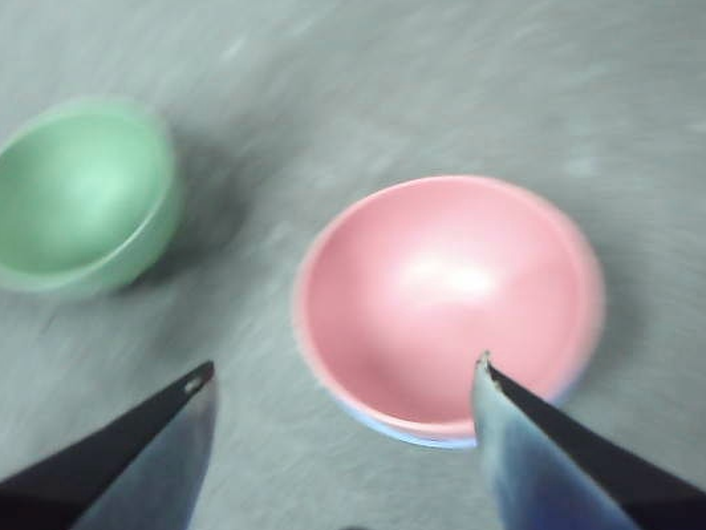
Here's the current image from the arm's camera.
Relative to the camera, the spot at pixel column 568, row 335 sits at a depth of 30.9 cm.
Looking at the spot at pixel column 668, row 339 and the spot at pixel column 19, row 11, what sits nearer the lens is the spot at pixel column 668, row 339.
In terms of distance to the camera, between the spot at pixel column 170, row 69 and the spot at pixel column 605, row 424 the larger belongs to the spot at pixel column 170, row 69.
The spot at pixel column 705, row 77 has a depth from the camera of 43.5 cm.
Going straight from the spot at pixel column 605, row 424 to the spot at pixel column 705, row 77 covers 26.6 cm.
